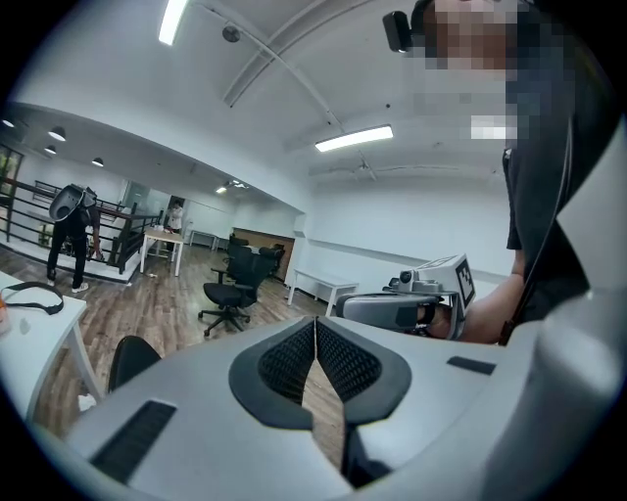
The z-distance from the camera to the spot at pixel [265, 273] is 1.804 meters.
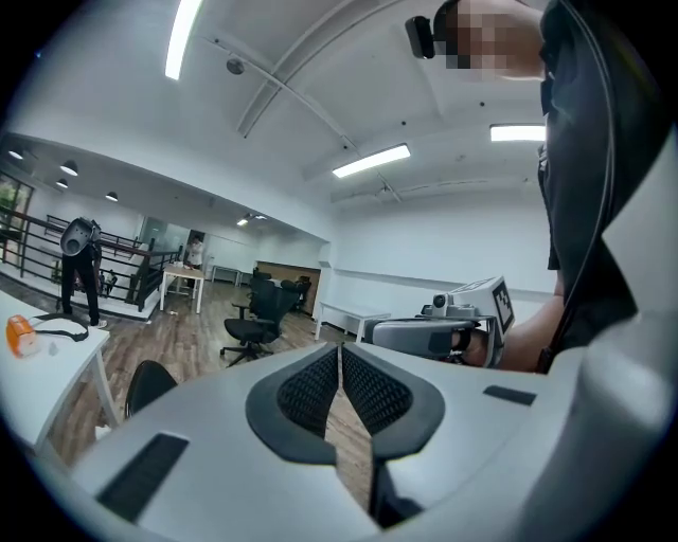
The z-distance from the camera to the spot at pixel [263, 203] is 2.662 meters.
